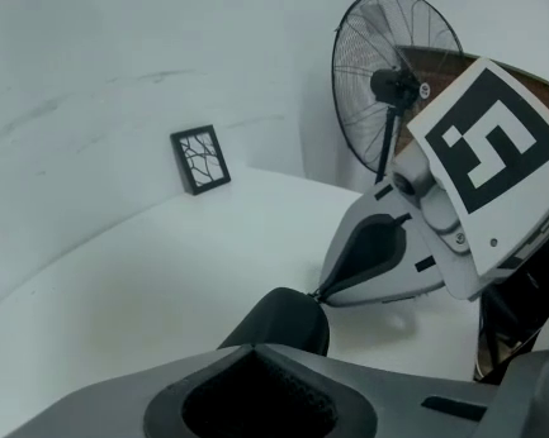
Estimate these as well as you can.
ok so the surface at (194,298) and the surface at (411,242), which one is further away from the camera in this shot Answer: surface at (194,298)
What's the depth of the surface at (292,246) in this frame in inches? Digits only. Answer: 10.8
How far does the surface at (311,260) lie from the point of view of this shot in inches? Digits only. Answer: 9.8
